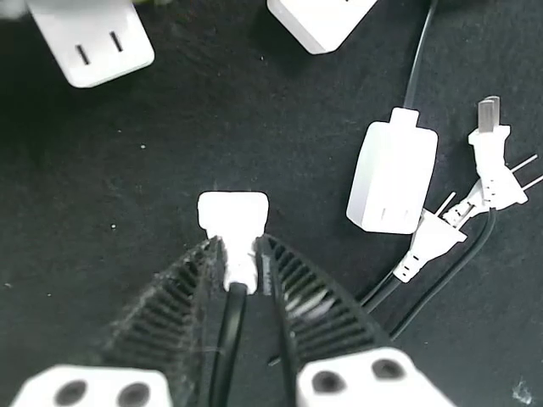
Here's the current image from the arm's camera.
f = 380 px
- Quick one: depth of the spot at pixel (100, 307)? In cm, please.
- 18.4 centimeters.
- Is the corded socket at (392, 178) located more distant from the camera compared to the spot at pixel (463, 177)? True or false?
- False.
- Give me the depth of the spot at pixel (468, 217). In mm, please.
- 204 millimeters.
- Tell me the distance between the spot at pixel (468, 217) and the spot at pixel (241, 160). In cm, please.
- 12.5 centimeters.
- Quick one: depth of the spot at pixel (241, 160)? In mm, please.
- 172 millimeters.
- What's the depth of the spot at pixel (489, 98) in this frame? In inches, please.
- 7.3 inches.
